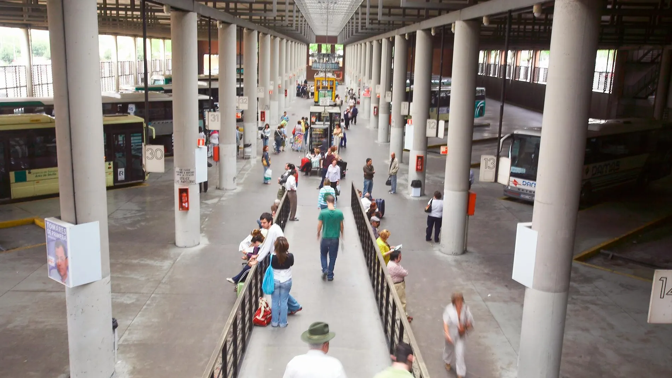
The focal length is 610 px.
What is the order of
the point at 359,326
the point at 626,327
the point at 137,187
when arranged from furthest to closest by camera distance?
the point at 137,187, the point at 626,327, the point at 359,326

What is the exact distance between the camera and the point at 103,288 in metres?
8.83

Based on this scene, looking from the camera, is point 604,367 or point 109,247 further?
point 109,247

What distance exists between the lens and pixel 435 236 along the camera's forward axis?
16.5 meters

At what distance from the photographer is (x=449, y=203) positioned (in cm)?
1565

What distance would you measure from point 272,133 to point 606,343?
27.8 metres

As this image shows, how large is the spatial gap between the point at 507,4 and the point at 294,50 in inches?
2020

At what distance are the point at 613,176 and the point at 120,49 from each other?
5372 cm

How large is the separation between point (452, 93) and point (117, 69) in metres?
36.5

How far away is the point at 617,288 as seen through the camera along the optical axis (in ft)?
45.1

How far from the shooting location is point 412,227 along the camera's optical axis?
17797mm

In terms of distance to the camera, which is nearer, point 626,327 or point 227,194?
point 626,327

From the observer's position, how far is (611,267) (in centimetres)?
1548

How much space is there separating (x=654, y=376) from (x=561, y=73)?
517 centimetres

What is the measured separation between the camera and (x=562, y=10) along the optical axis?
8.58 meters

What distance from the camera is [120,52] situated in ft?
209

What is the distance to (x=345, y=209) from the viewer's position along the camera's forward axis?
58.4 ft

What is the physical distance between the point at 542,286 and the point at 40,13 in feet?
76.1

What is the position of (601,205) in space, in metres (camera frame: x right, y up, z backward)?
(9.54, -0.61, -22.06)

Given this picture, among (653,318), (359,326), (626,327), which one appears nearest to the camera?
(653,318)

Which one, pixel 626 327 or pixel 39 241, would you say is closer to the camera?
pixel 626 327

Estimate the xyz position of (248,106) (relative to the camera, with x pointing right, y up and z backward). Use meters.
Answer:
(-3.73, 3.50, -26.08)

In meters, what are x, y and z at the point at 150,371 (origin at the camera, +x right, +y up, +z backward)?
(-2.81, -2.76, -9.29)
